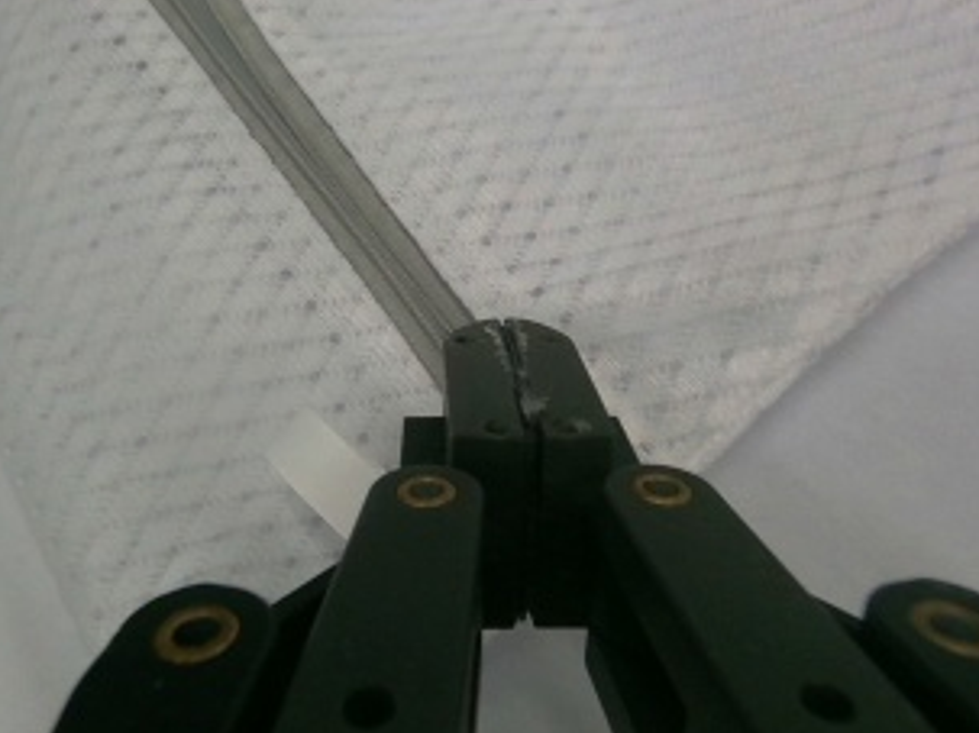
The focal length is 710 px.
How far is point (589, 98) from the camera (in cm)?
13.3
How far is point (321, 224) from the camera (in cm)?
11.8
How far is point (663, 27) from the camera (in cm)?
13.6
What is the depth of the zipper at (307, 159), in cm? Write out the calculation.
True size ≈ 1.3 cm
Endpoints: (284, 177), (339, 136)
Size in the image = √((339 - 284)² + (177 - 136)²) = 69 px
Distance = focal length × true size / size in the image = 710 × 1.3 / 69 = 13.4 cm
